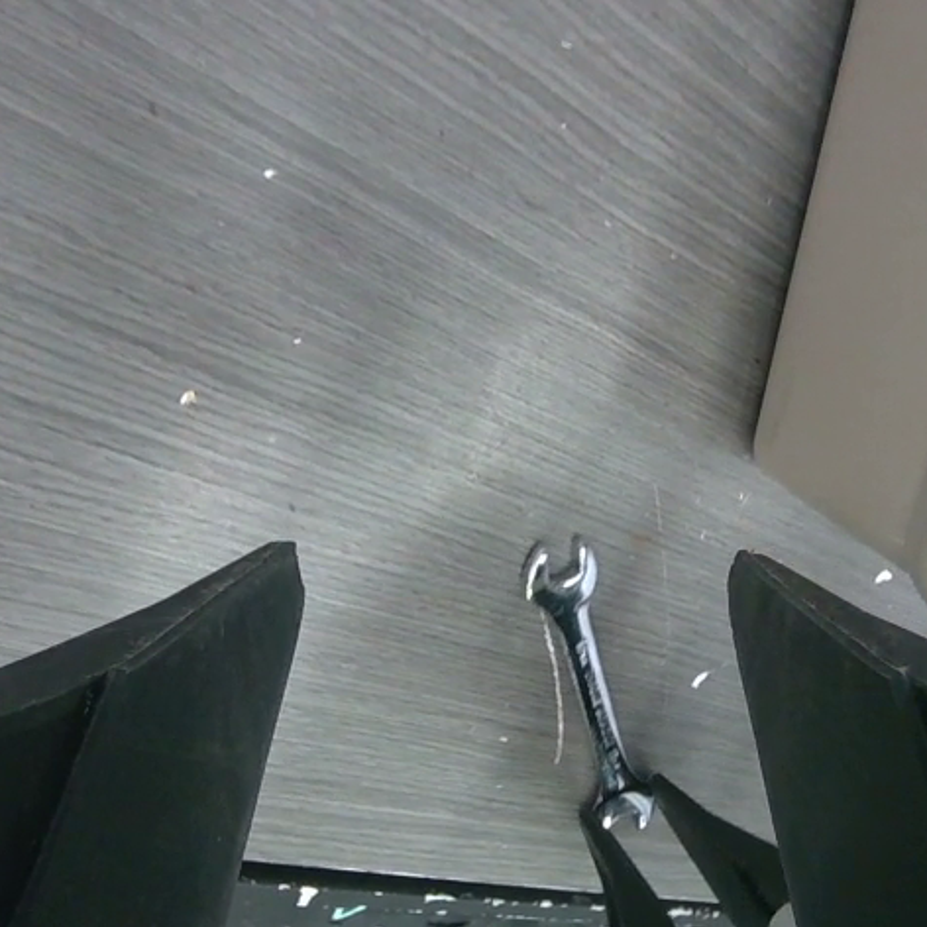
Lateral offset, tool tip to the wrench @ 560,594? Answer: Roughly 0.016 metres right.
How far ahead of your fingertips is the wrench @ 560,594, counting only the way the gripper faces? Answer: Around 0.068 metres forward.
